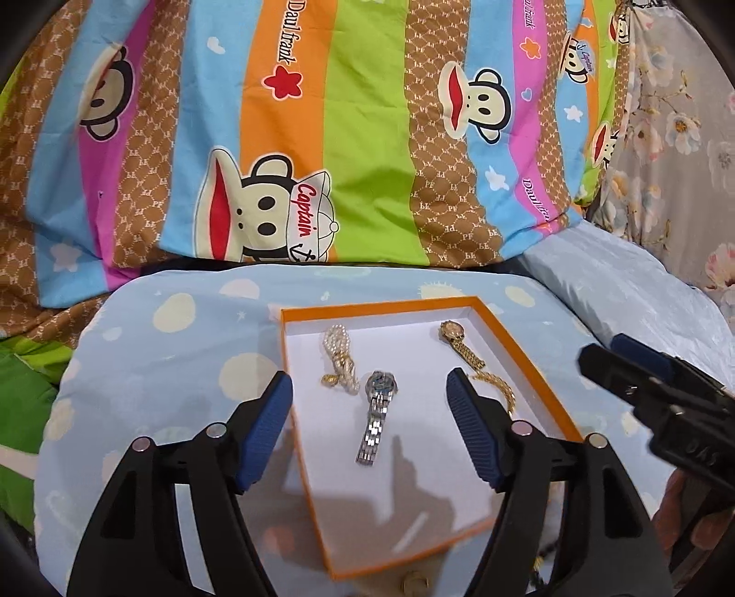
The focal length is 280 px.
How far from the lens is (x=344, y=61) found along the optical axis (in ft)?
1.16

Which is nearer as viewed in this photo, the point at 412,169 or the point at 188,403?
the point at 188,403

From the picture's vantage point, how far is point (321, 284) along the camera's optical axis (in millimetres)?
323

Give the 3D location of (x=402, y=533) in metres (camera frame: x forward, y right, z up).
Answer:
(0.130, 0.022, -0.146)

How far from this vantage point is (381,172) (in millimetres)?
409

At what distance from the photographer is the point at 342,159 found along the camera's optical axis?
0.39 m

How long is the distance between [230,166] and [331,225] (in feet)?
0.57

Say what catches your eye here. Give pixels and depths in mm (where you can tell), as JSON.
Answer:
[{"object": "pale blue cushion", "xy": [152, 367], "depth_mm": 187}, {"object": "striped cartoon-monkey quilt", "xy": [321, 137], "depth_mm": 376}, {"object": "silver watch", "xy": [378, 415], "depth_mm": 194}, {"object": "pearl bracelet", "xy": [338, 351]}, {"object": "shallow orange box lid", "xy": [523, 362], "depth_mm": 229}]

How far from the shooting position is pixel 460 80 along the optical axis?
433 millimetres

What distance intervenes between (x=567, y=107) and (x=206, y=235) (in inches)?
38.13

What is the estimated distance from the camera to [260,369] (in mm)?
215

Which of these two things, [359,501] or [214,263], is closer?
[359,501]

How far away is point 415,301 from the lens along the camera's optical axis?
0.27m

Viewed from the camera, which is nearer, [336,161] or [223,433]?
[223,433]

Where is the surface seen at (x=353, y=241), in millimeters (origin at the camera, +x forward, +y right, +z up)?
(418, -21, 85)

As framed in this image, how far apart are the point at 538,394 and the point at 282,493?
22.0 centimetres

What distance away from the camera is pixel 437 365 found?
9.72 inches

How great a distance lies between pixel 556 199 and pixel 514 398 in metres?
0.59
